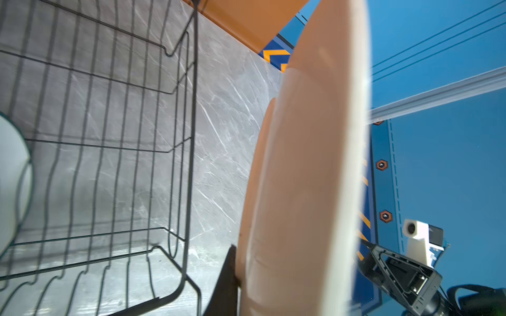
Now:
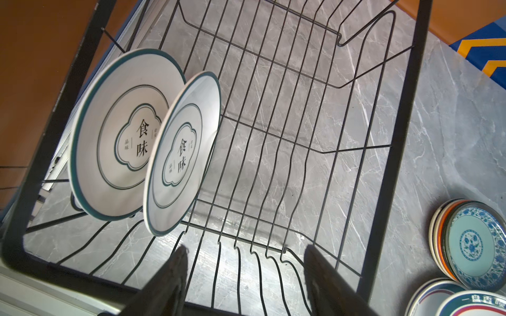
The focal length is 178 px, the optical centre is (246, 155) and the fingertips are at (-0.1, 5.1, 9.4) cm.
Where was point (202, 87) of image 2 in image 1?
out of view
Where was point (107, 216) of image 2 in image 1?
out of view
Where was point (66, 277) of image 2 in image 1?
out of view
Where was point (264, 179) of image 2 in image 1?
[116, 192]
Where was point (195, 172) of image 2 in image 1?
[6, 213]
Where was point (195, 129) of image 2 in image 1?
out of view
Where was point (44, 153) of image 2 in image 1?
out of view
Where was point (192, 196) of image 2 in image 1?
[6, 243]
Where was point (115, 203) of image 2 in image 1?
out of view
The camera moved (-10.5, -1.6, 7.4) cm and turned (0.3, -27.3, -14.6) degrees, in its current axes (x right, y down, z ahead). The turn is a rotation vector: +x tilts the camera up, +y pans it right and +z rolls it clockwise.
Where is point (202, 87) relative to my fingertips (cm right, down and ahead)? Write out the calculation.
Match in image 1: out of view, so can't triangulate
Depth ≈ 18.9 cm
Right of the camera ≈ -4.8 cm
Down from the camera ≈ -6.7 cm
From the fingertips = (right, down, depth) − fingertips = (-4.8, -6.7, 18.9) − (-0.1, 5.1, 9.4) = (-4.7, -11.8, 9.5) cm
Would the fingertips close on that exact spot? no
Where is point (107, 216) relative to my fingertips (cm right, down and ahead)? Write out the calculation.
Match in image 1: out of view, so can't triangulate
Depth ≈ 17.5 cm
Right of the camera ≈ -13.7 cm
Down from the camera ≈ 5.7 cm
From the fingertips = (right, down, depth) − fingertips = (-13.7, 5.7, 17.5) − (-0.1, 5.1, 9.4) = (-13.6, 0.6, 8.1) cm
Would the fingertips close on that exact spot? no
